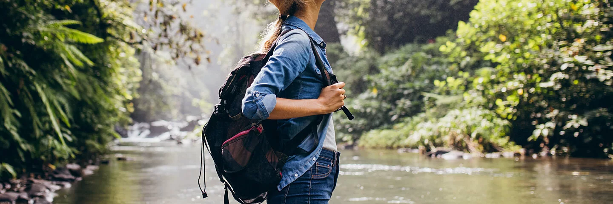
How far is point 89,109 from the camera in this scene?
8.20 m

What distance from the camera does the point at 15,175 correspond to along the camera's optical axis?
475 cm

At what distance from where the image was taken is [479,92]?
11.3m

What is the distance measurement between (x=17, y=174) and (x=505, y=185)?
552cm

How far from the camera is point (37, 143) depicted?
18.9 ft

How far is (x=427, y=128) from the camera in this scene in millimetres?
12281

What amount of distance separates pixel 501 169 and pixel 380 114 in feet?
28.4

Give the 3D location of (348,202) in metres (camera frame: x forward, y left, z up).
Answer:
(5.19, -0.42, -1.00)

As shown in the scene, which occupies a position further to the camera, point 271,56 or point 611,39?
point 611,39

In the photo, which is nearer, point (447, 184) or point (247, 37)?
point (447, 184)

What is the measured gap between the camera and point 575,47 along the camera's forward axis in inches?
347

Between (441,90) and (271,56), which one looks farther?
(441,90)

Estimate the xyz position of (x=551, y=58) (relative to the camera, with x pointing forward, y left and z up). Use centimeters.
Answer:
(923, -435, 78)

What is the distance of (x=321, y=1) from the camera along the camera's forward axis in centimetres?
193

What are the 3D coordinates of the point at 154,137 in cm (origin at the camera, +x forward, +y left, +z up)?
(2705, 793, -187)

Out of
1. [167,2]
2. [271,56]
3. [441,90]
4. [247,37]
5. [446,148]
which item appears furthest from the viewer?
[247,37]

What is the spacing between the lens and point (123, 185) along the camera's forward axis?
642 centimetres

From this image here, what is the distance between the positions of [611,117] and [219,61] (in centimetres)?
1892

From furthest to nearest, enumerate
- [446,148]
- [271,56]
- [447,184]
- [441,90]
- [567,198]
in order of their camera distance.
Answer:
[441,90], [446,148], [447,184], [567,198], [271,56]

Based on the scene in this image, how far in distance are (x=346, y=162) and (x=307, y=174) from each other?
27.2 ft

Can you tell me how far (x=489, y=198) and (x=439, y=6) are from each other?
13.6 metres

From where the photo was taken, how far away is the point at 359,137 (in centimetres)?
1689

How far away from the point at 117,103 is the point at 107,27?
2102mm
